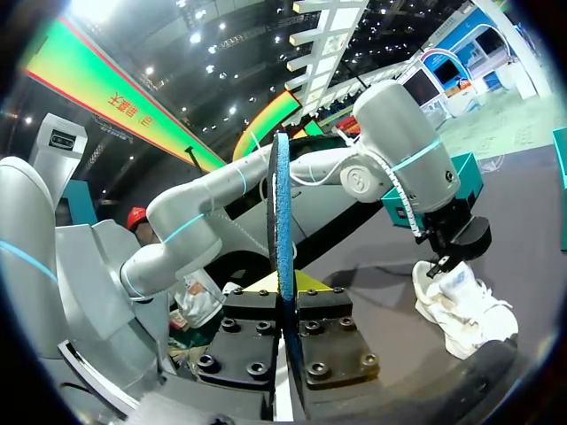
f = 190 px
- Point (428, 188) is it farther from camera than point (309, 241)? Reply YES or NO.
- NO
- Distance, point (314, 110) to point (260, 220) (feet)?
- They're about 19.9 feet apart.
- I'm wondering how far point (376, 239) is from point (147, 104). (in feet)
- roughly 20.6 feet
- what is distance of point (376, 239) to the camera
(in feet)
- The camera is 2.5 feet from point (376, 239).
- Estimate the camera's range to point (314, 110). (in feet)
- It's 22.6 feet away.
